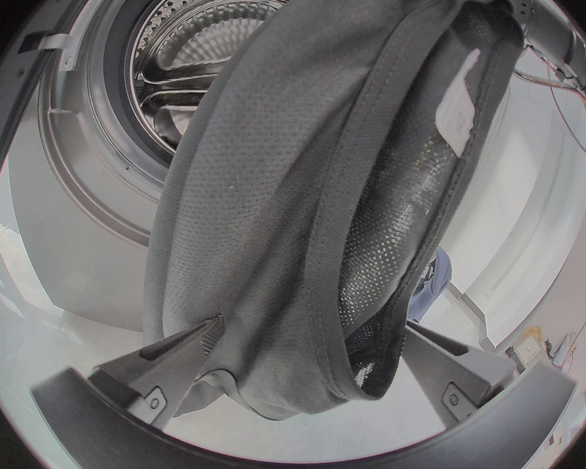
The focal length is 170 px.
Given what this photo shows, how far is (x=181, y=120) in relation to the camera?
1.027ft

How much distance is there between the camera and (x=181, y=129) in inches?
13.06

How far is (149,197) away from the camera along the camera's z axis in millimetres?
136

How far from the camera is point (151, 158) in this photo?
118 mm

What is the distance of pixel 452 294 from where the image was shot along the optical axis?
1.451 m

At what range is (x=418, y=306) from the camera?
1.380 ft

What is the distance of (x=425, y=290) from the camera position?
0.409 metres

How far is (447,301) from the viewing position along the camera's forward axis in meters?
1.431

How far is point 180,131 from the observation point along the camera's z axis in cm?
33.6
